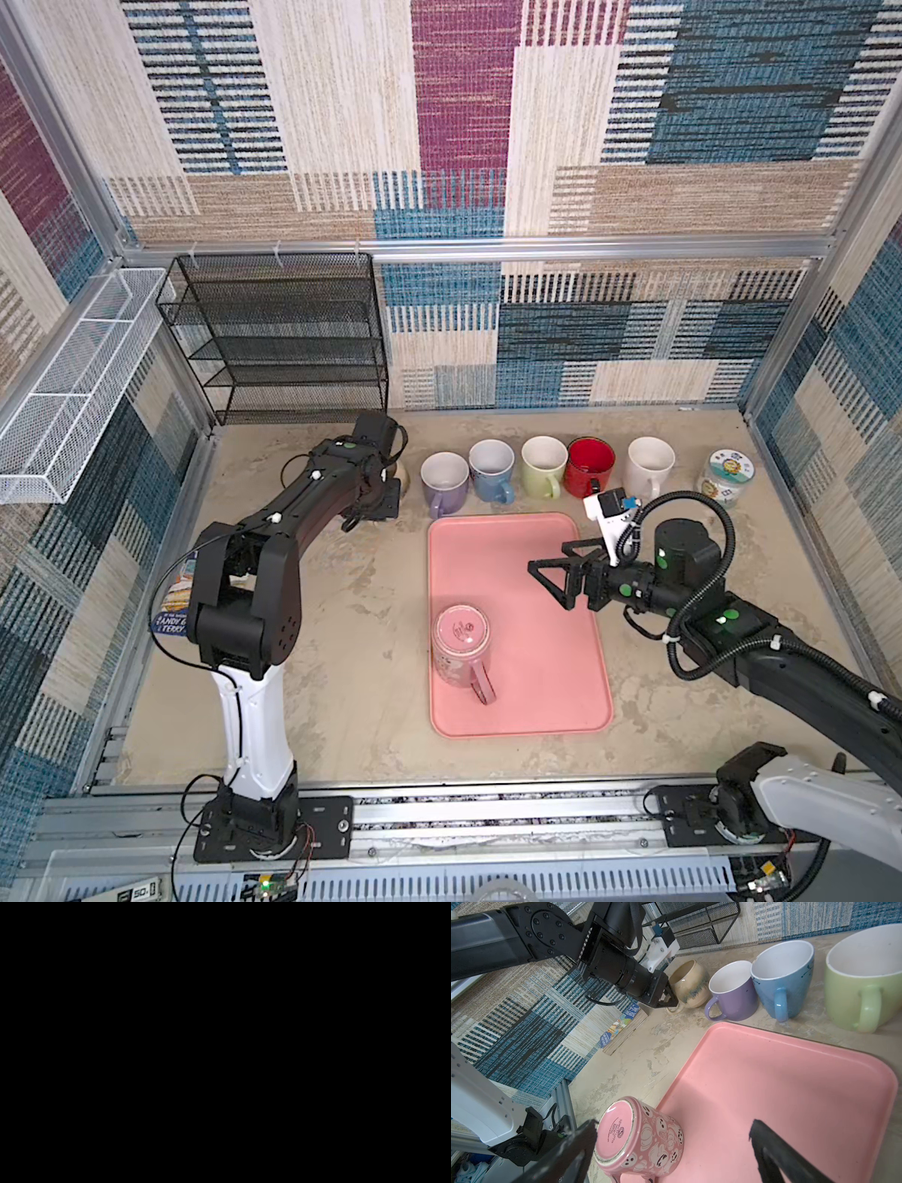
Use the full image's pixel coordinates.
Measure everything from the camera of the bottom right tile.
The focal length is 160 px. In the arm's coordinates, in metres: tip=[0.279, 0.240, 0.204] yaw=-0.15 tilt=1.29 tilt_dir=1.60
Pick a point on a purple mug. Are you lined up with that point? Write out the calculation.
Purple mug: at (732, 994)
Spot straight below the gripper: (744, 1170)
Gap right in the image: about 0.070 m (as if seen from straight overhead; perspective puts the point's pixel left of the landing spot)
Gap up in the image: about 0.232 m
Image right, in the arm's axes = (cos(yaw), sin(yaw)) = (cos(-0.15), sin(-0.15)) = (0.989, -0.149)
Image up, in the arm's axes = (-sin(yaw), cos(yaw)) = (0.149, 0.989)
Move = gap right * image right + gap up * image up = 0.070 * (0.989, -0.149) + 0.232 * (0.149, 0.989) = (0.104, 0.219) m
Target = tip + move = (0.279, 0.240) + (0.104, 0.219) = (0.383, 0.459) m
Distance to move = sqrt(0.104^2 + 0.219^2) = 0.242 m
Lined up (within 0.02 m)? 0.242 >= 0.02, so no
